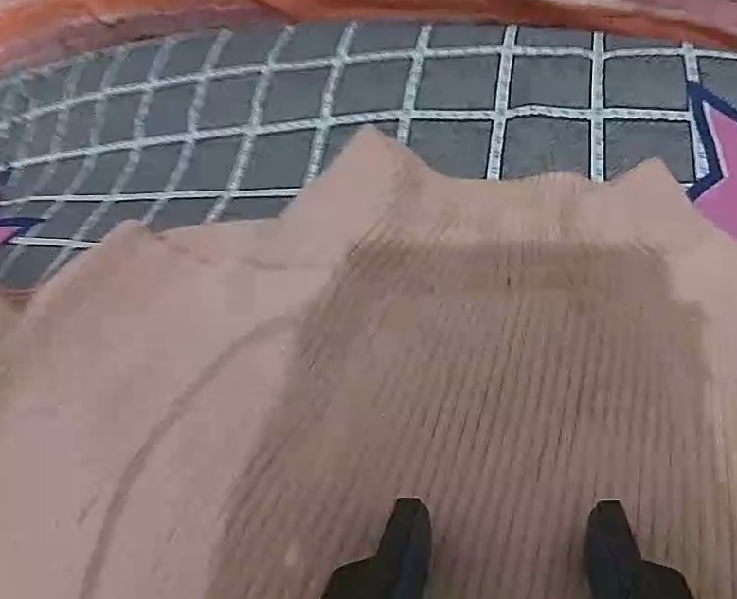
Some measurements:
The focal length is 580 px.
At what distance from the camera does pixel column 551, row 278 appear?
~17.3cm

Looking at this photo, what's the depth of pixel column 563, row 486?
~11.9cm

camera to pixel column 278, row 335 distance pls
~17.6cm

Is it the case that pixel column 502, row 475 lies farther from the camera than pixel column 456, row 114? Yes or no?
No

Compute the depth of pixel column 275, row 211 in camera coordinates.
~25.8cm

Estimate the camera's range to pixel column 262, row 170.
~28.0cm

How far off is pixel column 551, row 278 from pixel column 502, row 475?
~7.2cm

